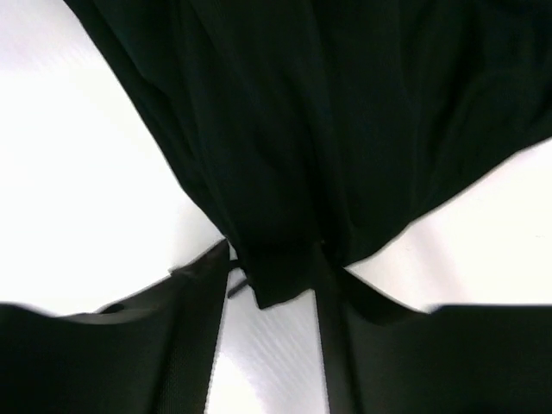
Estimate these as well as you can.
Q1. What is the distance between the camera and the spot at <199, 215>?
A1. 19.5 cm

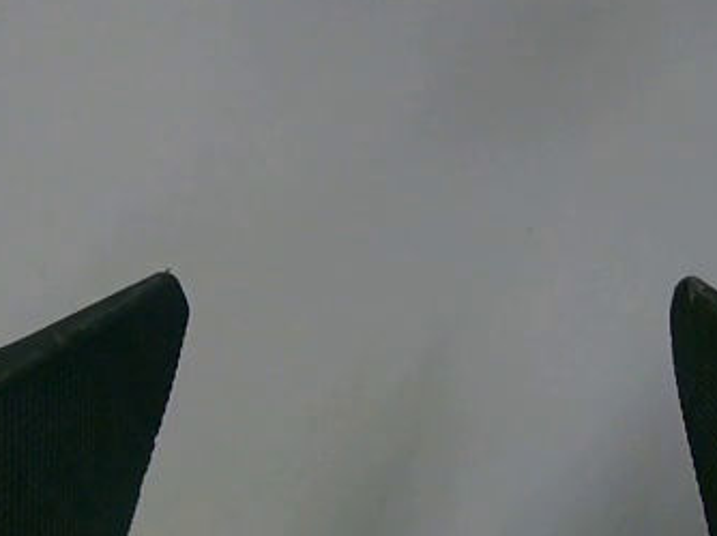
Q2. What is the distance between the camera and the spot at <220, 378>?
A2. 31.1 cm

